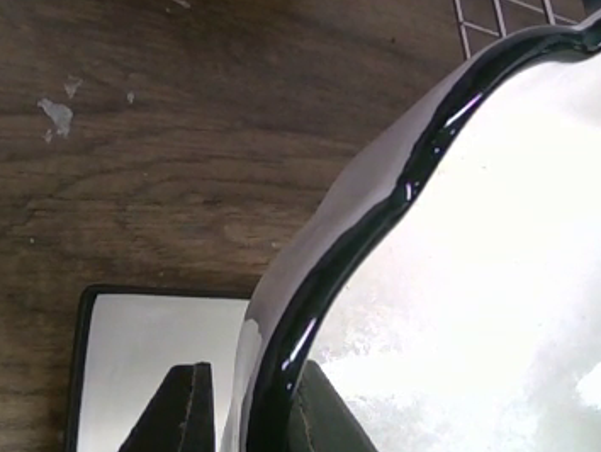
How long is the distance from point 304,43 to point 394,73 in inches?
2.39

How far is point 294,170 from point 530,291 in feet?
0.624

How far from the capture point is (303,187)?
1.001 feet

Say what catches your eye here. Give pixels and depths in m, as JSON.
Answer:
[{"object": "small white scalloped bowl", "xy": [539, 310], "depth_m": 0.125}]

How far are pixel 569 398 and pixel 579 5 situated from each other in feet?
1.522

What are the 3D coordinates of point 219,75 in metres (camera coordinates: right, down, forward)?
(-0.037, -0.068, 0.296)

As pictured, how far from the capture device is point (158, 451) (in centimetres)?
6.8

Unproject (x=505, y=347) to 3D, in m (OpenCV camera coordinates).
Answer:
(0.036, 0.021, 0.124)

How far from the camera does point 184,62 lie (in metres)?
0.286

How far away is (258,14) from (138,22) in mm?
68

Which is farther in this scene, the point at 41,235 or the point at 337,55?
the point at 337,55

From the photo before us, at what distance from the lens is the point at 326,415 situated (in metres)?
0.077

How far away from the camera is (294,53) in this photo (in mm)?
326

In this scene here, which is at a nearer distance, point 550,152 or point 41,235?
point 550,152

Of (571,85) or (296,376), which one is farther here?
(571,85)

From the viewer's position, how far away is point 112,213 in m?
0.248

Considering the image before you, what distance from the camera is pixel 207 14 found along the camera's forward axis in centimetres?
30.2

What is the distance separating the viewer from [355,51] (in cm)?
35.3
